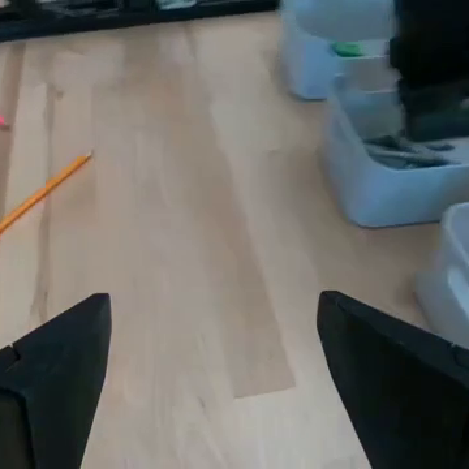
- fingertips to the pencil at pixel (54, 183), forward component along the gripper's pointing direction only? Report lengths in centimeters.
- 33.5 centimeters
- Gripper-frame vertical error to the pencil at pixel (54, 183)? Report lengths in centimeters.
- down by 4.6 centimeters
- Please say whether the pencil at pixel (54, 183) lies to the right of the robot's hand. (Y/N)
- N
